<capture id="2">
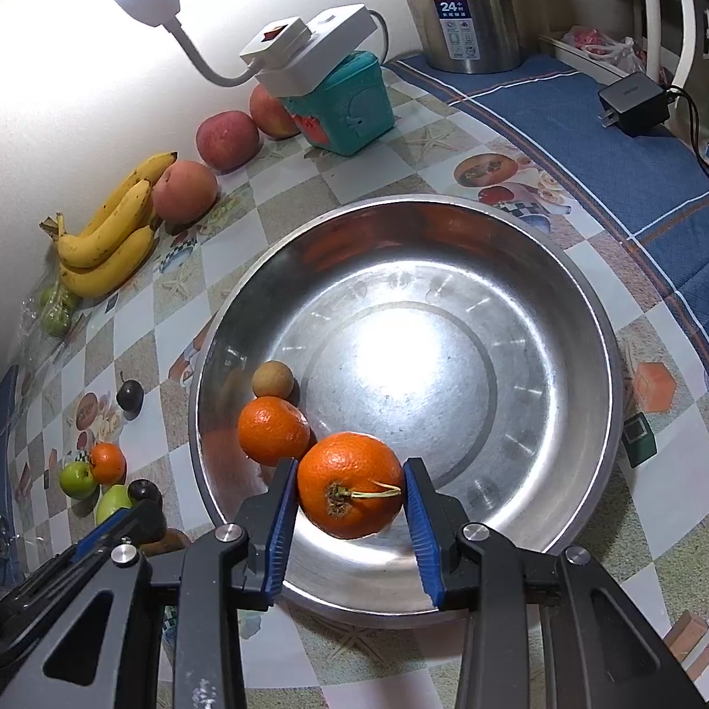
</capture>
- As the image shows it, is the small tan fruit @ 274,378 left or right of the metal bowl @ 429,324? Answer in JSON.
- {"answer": "left"}
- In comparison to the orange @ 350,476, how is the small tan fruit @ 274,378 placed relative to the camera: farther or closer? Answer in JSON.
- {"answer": "farther"}
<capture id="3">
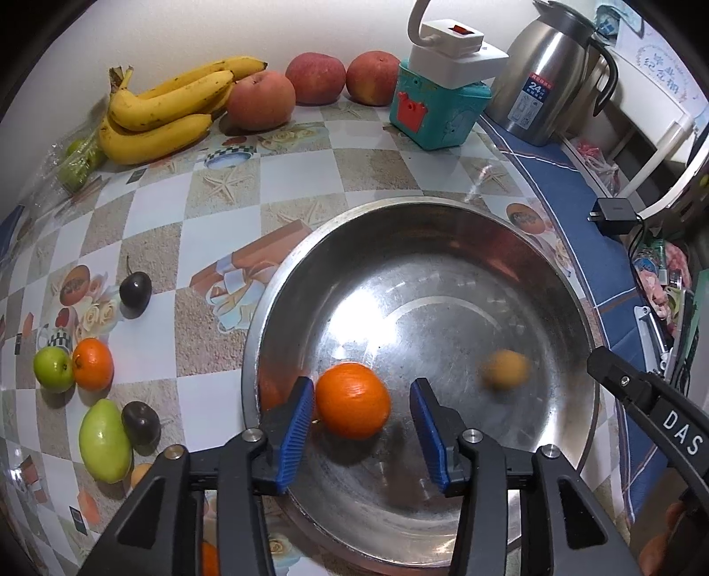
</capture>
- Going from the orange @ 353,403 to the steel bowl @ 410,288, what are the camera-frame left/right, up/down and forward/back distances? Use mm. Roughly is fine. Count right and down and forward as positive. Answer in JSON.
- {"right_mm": 37, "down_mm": -56, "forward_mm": 64}
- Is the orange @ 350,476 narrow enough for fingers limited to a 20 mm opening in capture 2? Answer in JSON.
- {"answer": false}
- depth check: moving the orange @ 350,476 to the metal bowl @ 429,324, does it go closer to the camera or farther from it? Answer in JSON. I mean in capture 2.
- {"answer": "farther"}
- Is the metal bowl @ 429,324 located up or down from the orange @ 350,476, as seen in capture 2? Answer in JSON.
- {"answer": "up"}
